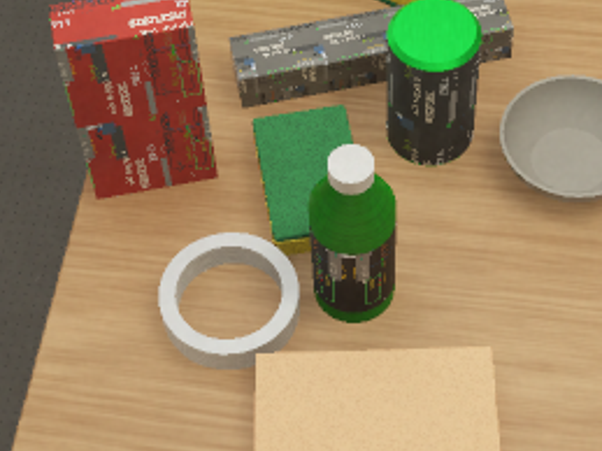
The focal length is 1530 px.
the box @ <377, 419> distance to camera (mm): 1022
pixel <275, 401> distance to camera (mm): 1032
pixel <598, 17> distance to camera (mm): 1227
